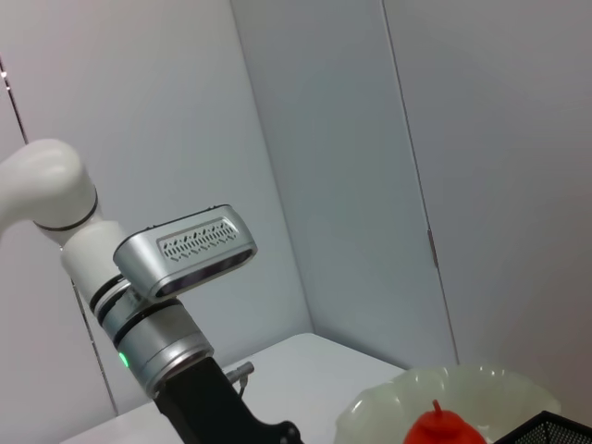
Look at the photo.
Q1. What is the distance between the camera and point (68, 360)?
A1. 33.4 inches.

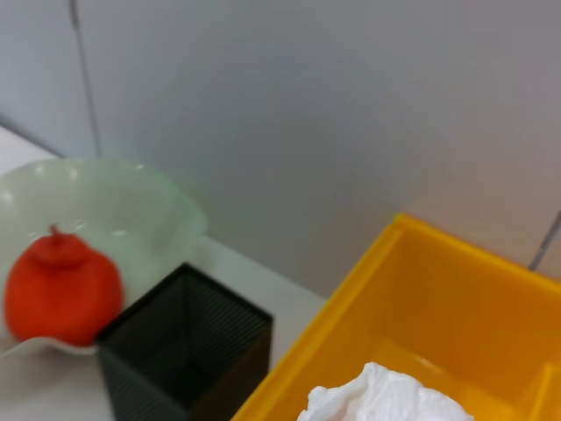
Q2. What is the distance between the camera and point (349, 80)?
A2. 13.0 inches.

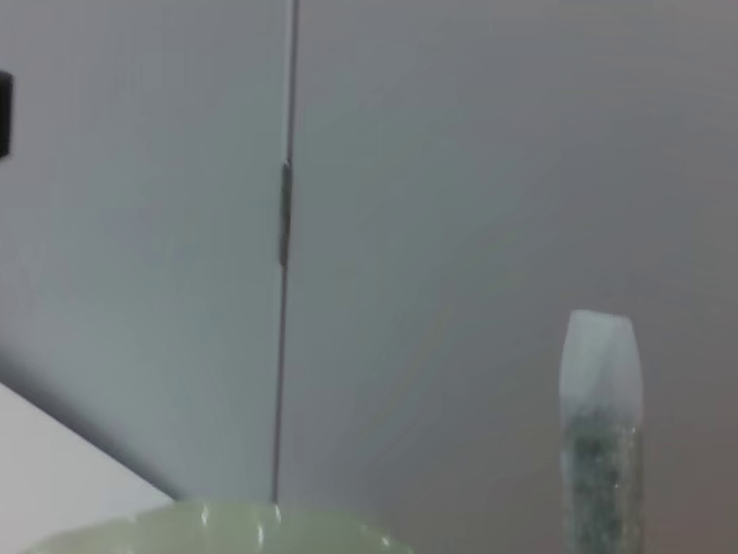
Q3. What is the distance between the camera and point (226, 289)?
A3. 19.1 inches.

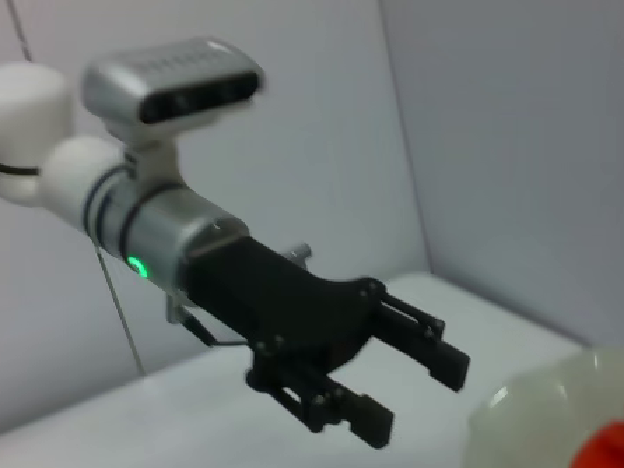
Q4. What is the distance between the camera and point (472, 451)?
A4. 22.2 inches.

